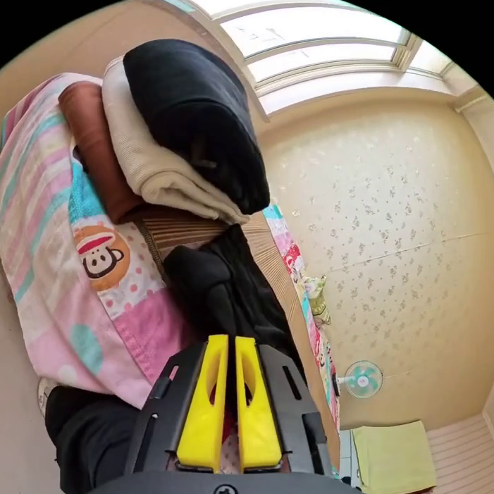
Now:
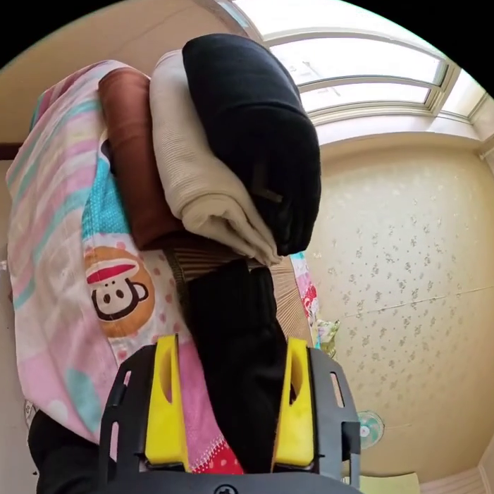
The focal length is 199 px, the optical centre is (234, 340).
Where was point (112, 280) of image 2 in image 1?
[96, 248]
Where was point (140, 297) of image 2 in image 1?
[118, 258]
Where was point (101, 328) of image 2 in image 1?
[91, 286]
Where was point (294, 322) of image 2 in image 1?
[275, 277]
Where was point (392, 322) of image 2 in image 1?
[379, 272]
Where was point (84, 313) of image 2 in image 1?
[79, 277]
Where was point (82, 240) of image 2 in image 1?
[71, 225]
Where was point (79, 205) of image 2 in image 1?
[65, 200]
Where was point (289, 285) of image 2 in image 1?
[266, 243]
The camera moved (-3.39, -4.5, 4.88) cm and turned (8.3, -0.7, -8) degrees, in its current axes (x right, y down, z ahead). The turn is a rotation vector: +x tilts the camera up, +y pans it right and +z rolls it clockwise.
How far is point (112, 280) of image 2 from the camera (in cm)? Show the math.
Match in image 1: (96, 248)
Lens distortion: too large to triangulate
Depth by eye ~ 14.3 cm
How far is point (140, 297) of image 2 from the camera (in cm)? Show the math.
Match in image 1: (118, 258)
Lens distortion: too large to triangulate
Depth by eye ~ 16.2 cm
